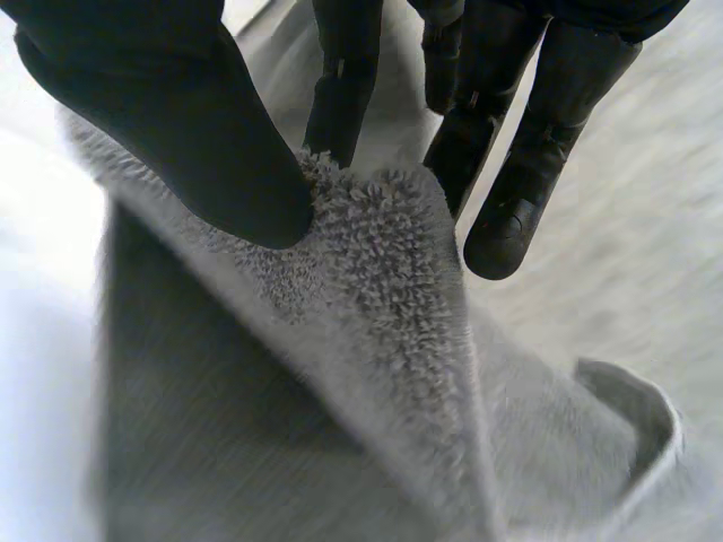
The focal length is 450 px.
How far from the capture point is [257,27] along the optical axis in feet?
2.668

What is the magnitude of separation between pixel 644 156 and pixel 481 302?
10.28 inches

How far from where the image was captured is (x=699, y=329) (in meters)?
0.463

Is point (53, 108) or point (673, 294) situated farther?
point (53, 108)

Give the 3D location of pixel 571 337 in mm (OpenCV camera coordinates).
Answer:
(242, 79, 503)

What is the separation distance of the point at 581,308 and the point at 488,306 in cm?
10.3

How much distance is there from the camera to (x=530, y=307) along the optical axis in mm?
526

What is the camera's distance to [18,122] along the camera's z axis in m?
0.691

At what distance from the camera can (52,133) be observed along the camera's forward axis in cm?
73.5

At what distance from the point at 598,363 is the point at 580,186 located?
0.214 m

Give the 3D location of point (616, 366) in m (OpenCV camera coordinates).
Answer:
(0.278, 0.107, 0.475)

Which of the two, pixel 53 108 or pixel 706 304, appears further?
pixel 53 108

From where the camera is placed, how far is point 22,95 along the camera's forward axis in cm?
67.2

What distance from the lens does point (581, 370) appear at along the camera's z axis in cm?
48.7

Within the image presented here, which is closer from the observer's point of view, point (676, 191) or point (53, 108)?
point (676, 191)

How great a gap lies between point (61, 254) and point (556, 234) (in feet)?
2.097

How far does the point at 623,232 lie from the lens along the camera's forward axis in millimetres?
515

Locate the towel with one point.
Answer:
(373,282)
